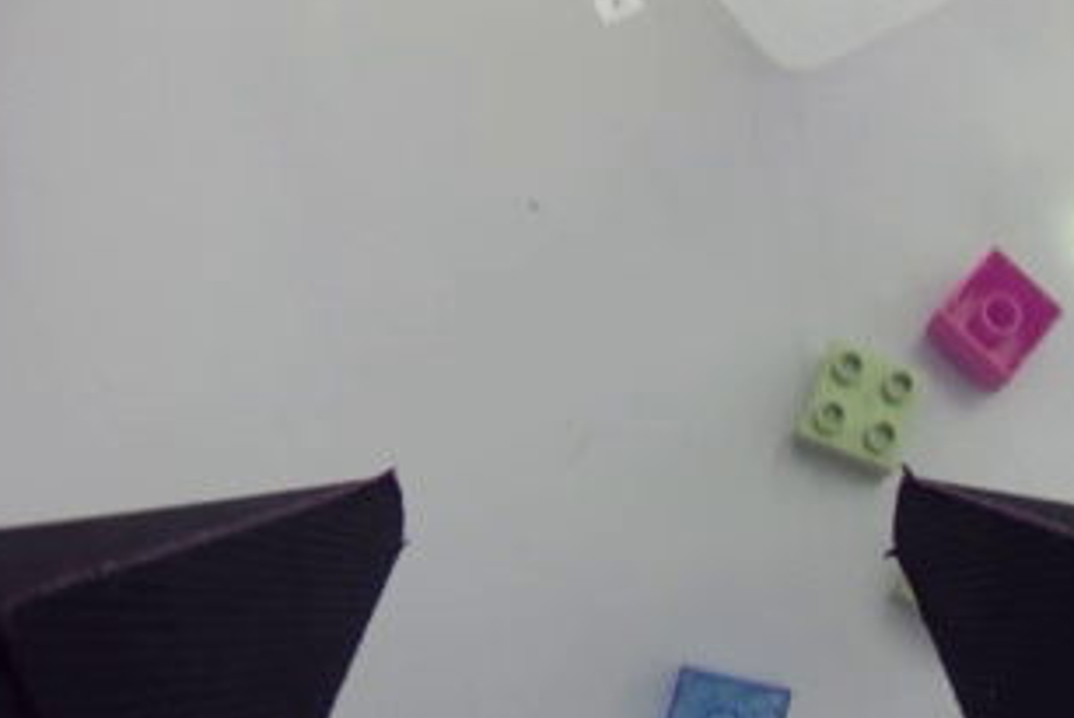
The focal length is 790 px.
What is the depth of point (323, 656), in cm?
8.0
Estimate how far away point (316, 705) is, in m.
0.078
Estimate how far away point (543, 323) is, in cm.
26.4
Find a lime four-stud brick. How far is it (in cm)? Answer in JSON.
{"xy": [862, 404], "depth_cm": 22.5}
